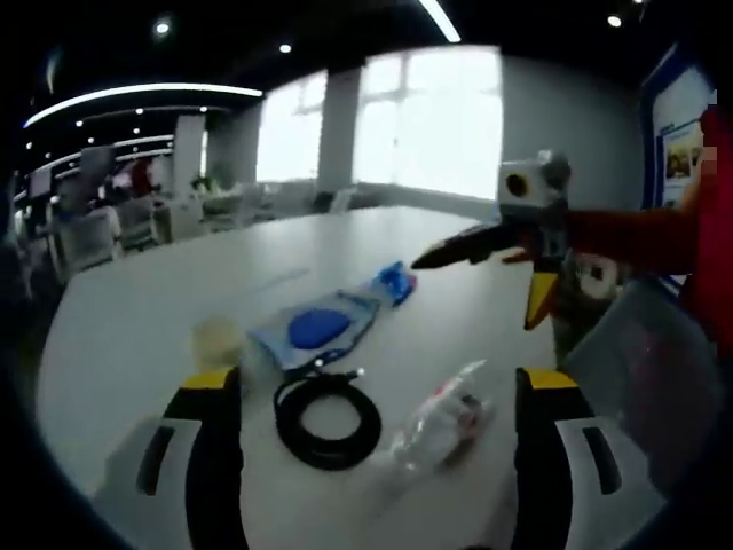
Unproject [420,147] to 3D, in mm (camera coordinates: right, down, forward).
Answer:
(485, -1330, 2401)

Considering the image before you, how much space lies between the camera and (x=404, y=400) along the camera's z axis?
0.25 m

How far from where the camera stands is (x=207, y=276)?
489 mm

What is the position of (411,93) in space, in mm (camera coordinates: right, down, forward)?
(402, -2001, 2234)

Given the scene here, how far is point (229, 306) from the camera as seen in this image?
38.8 cm

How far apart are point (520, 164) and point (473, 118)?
242.1cm

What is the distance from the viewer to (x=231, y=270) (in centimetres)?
53.6

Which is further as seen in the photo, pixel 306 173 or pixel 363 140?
pixel 306 173

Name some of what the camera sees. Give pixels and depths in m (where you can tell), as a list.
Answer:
- pale paper cup (218,340): 0.198 m
- black coiled cable (328,418)
- blue packet (395,284): 0.514 m
- clear plastic bottle (444,415)
- white table (125,297)

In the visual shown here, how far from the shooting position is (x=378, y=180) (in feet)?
9.18

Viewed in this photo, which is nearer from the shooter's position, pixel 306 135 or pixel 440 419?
pixel 440 419

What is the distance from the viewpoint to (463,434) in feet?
0.55

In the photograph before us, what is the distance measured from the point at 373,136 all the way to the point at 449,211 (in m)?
1.30

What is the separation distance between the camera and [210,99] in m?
3.20

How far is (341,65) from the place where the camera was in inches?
99.70

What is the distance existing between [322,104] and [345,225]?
9.427ft

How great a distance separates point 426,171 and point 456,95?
3.099ft

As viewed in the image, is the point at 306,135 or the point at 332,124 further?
the point at 306,135
